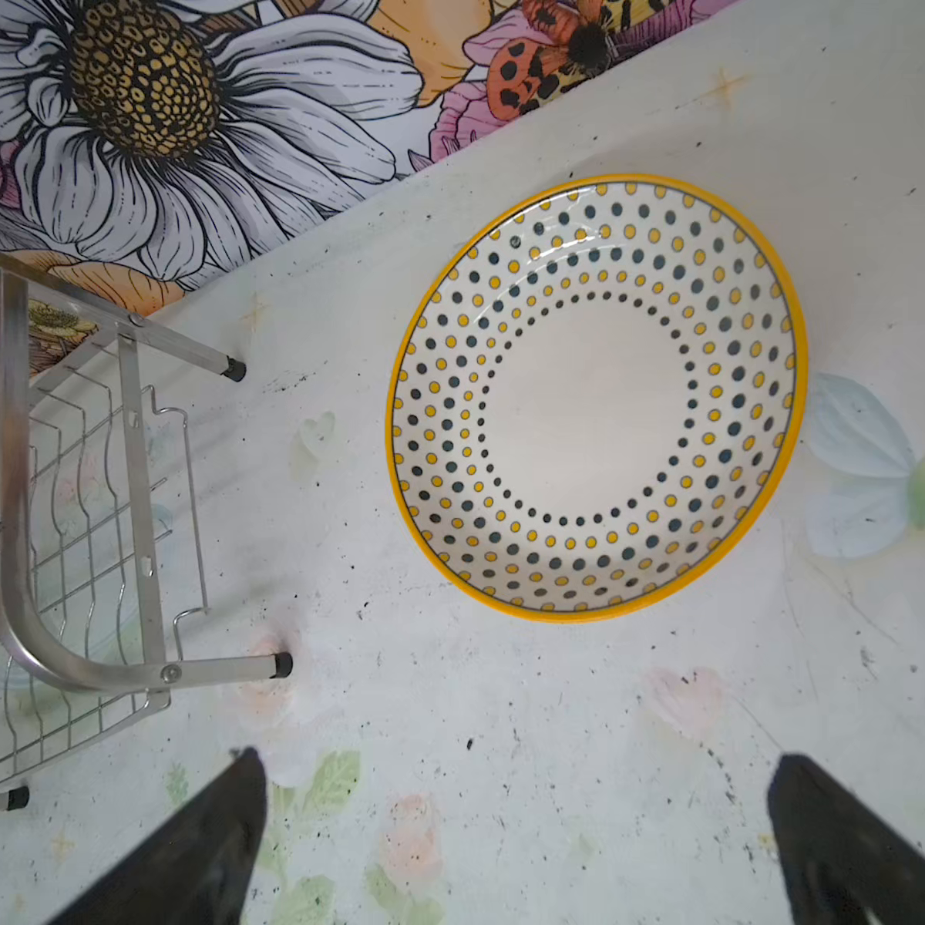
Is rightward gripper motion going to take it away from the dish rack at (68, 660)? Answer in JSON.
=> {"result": true}
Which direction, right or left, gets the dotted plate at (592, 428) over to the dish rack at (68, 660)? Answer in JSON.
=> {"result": "left"}
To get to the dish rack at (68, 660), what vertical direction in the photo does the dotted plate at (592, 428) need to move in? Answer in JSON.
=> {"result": "down"}
